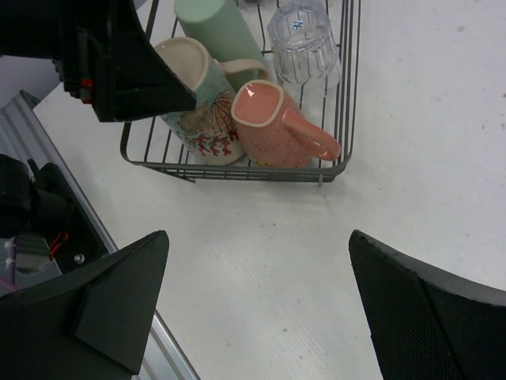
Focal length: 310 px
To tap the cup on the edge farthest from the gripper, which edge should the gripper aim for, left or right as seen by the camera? left
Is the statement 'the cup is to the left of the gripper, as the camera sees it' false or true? true
